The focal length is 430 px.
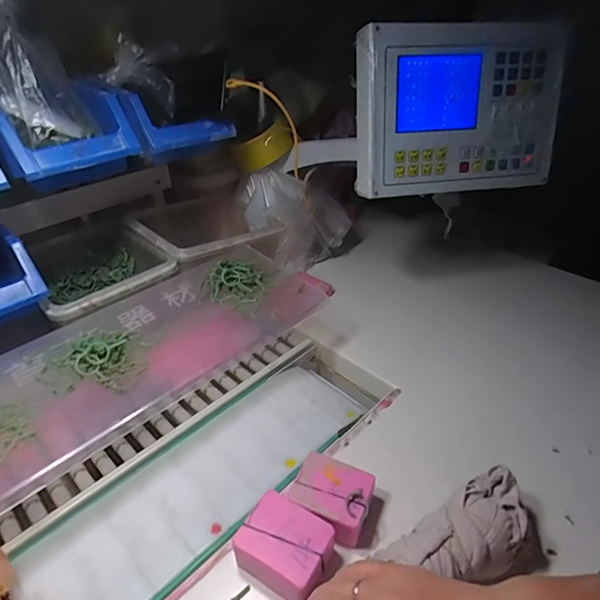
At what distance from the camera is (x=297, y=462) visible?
448mm

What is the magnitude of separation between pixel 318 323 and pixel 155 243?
255 mm

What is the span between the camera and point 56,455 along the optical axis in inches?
17.90

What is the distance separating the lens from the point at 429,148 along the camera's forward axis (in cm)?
52.1

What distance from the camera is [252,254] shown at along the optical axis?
624mm

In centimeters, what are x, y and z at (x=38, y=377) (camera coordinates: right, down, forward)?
(-25.1, 7.5, 41.6)

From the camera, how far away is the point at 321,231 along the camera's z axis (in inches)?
29.88

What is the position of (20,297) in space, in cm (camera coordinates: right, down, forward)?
(-29.5, -0.2, 45.8)

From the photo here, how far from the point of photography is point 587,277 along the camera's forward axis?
0.749 meters

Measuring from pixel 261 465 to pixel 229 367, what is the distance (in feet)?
0.544

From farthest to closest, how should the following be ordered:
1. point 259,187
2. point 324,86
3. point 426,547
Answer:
point 324,86 → point 259,187 → point 426,547

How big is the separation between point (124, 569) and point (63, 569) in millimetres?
52

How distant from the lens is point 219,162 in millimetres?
719

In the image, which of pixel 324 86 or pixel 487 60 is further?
pixel 324 86

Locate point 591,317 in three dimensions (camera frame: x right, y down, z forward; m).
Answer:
(0.475, 0.028, 0.706)

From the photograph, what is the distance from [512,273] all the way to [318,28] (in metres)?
0.769

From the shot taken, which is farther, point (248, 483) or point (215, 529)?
point (248, 483)

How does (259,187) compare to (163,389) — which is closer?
(163,389)

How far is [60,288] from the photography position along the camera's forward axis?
620mm

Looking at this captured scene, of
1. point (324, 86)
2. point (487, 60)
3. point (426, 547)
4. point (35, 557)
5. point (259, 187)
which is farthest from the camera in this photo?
point (324, 86)

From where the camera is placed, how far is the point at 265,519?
369mm

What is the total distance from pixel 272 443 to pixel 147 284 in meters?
0.247

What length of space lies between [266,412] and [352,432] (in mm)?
100
